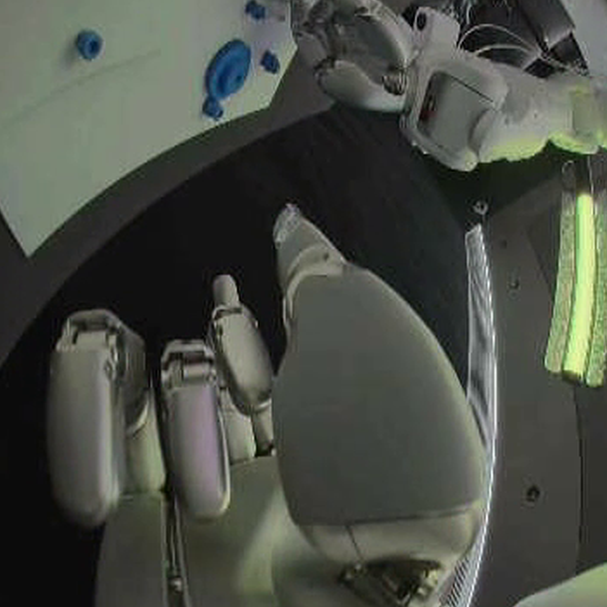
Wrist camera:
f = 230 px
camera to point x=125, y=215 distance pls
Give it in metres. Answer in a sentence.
The distance from the camera to point x=125, y=215 is 0.242 metres.
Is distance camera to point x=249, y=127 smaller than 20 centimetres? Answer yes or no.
No
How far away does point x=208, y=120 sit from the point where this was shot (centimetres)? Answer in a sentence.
From where the picture was taken, point x=208, y=120 is about 25.7 centimetres away.
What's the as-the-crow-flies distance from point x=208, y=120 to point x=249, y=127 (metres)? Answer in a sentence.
The segment joining point x=208, y=120 and point x=249, y=127 has a length of 0.147 metres.
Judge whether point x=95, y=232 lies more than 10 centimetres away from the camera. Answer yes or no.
Yes
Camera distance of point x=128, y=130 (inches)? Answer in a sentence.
Looking through the camera, point x=128, y=130 is about 6.1 inches away.
